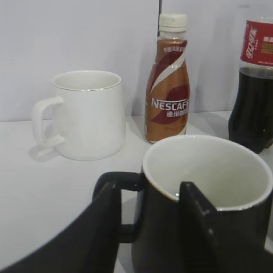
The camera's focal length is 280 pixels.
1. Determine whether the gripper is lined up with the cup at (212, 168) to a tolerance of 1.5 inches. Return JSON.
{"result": false}
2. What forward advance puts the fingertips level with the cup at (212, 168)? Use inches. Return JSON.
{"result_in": 3.3}
